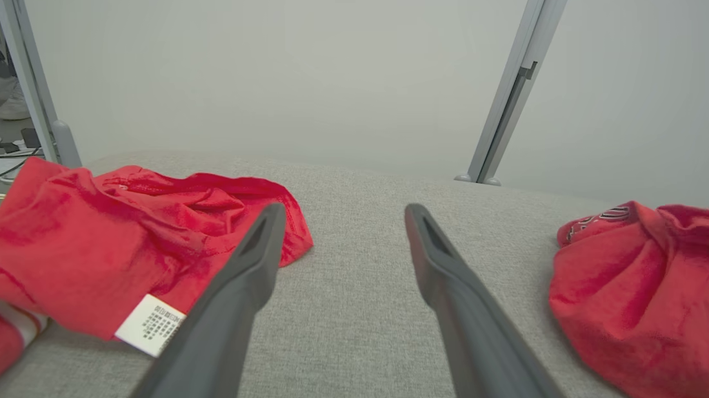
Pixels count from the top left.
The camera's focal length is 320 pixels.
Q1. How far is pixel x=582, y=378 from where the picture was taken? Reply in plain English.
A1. Roughly 20.2 centimeters.

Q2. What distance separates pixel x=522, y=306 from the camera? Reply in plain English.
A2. Maybe 24.5 centimeters.

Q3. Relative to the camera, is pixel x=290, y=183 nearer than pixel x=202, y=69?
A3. yes

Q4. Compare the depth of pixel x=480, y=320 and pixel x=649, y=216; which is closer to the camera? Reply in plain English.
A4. Pixel x=480, y=320, by the look of it.

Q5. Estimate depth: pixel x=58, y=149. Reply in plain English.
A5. Looks like 77.0 centimeters.

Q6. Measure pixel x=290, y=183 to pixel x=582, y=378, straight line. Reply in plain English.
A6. Best guess: 31.2 centimeters.

